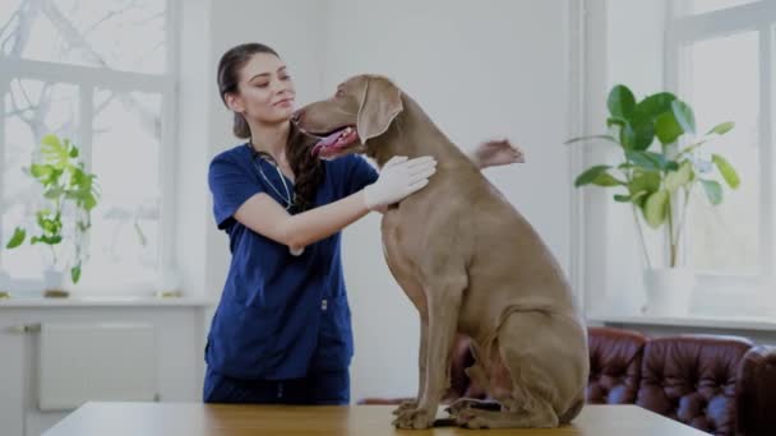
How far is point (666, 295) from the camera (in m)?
3.633
